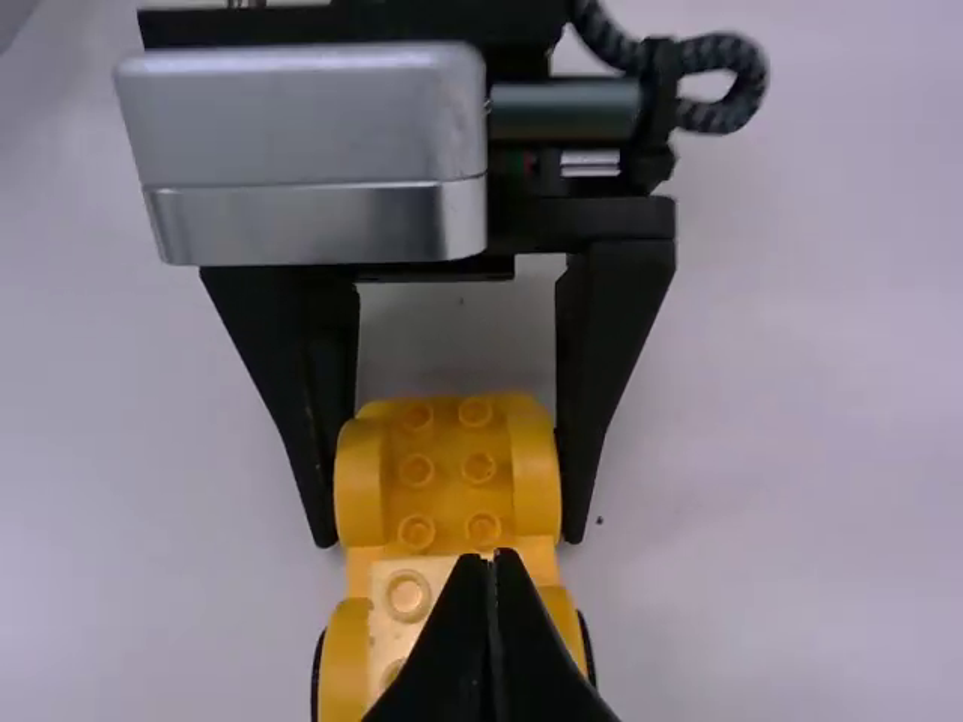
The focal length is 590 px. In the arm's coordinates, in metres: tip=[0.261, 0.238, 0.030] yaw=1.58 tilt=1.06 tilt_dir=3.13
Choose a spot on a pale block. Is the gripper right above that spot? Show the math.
Pale block: at (405, 585)
Spot straight below the gripper: (478, 656)
Error right in the picture ≈ -0.018 m
Error up in the picture ≈ 0.011 m
Picture right, in the arm's axes = (cos(yaw), sin(yaw)) = (cos(1.58), sin(1.58)) = (-0.009, 1.000)
Picture up, in the arm's axes = (-sin(yaw), cos(yaw)) = (-1.000, -0.009)
Move = error right · picture right + error up · picture up = -0.018 · (-0.009, 1.000) + 0.011 · (-1.000, -0.009) = (-0.011, -0.018) m
New position = tip + move = (0.261, 0.238) + (-0.011, -0.018) = (0.250, 0.220) m
Distance to move = √((-0.011)² + (-0.018)²) = 0.021 m
Lined up (within 0.02 m)? 0.021 ≥ 0.02, so no
